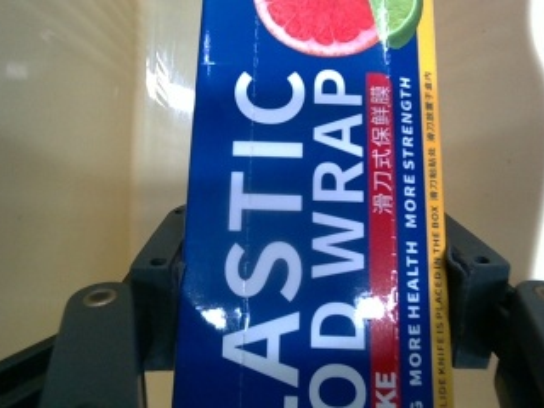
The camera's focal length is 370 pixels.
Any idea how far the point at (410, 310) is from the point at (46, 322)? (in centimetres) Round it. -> ~13 centimetres
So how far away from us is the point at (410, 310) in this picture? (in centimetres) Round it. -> ~8 centimetres
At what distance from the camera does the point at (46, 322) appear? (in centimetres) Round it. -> ~14 centimetres
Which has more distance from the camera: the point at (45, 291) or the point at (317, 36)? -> the point at (45, 291)
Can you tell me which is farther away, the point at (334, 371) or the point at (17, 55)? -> the point at (17, 55)
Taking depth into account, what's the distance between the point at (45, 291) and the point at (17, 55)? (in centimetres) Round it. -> ~8 centimetres
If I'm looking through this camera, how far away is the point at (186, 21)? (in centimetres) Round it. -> ~22 centimetres
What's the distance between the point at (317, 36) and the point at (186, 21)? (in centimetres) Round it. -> ~17 centimetres
